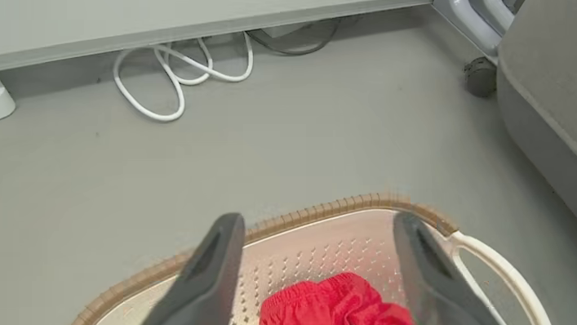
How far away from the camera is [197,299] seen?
7.8 cm

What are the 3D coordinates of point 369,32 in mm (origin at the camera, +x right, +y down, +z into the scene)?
(143, -230, 716)

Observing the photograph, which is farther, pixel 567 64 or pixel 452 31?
pixel 452 31

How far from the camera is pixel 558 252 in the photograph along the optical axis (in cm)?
46.1

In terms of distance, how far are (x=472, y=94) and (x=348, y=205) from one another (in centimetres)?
44.7

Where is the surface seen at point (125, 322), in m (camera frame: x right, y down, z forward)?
(-0.106, 0.104, 0.262)

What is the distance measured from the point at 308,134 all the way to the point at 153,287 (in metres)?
0.335

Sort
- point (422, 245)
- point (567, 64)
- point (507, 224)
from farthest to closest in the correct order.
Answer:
point (507, 224)
point (567, 64)
point (422, 245)

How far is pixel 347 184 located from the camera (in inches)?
19.86

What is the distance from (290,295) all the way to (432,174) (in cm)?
29.0

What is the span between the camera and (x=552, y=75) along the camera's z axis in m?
0.421

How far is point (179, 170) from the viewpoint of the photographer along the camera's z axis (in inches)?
19.66

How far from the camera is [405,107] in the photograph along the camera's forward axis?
1.978 ft

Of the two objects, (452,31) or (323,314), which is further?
(452,31)

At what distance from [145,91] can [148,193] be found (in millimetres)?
170

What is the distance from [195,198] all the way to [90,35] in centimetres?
23.0

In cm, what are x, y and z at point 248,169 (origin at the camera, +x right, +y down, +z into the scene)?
(-5.0, 0.9, 50.8)

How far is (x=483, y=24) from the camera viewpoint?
2.050 feet

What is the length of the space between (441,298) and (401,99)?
0.583 m

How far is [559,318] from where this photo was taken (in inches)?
16.07

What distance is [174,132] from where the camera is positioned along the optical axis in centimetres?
53.7

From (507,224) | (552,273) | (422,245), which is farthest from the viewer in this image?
(507,224)

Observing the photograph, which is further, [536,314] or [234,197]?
[234,197]
